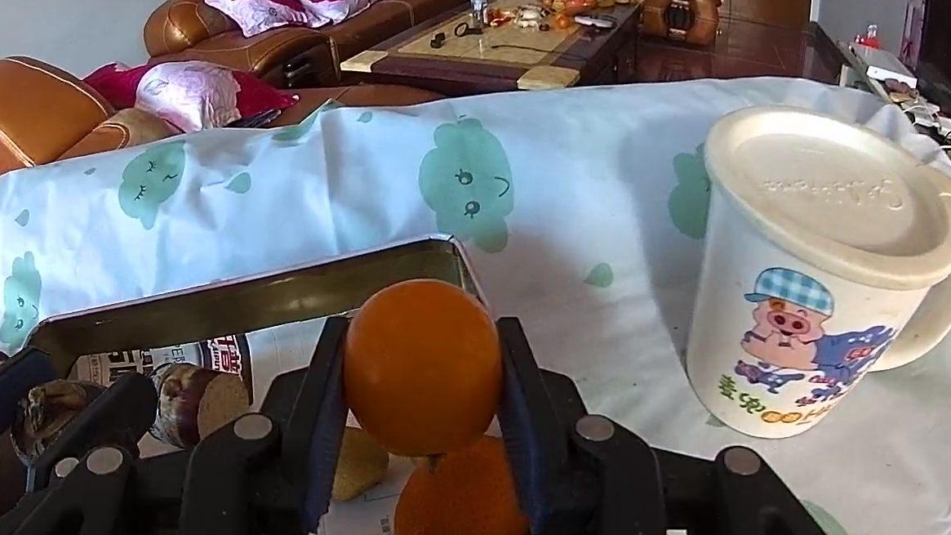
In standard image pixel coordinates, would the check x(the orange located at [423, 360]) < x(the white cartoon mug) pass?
yes
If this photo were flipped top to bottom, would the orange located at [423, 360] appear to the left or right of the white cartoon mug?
left
